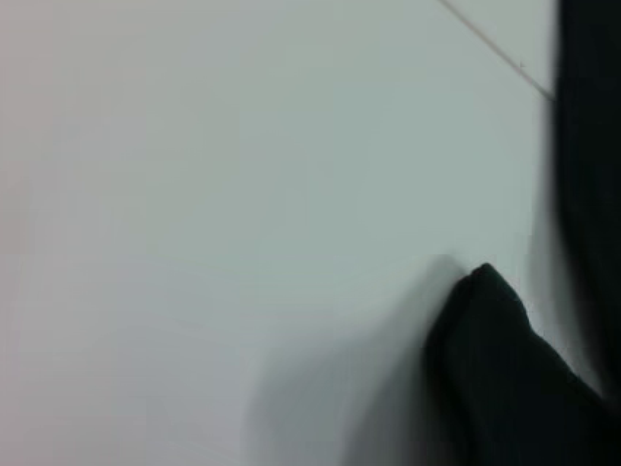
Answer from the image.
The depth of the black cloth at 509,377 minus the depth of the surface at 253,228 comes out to 4 cm.
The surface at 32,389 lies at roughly 17 cm from the camera.
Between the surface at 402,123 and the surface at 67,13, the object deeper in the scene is the surface at 402,123.
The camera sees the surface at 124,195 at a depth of 21 cm.
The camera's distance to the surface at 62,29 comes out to 22 cm.
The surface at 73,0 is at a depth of 23 cm.
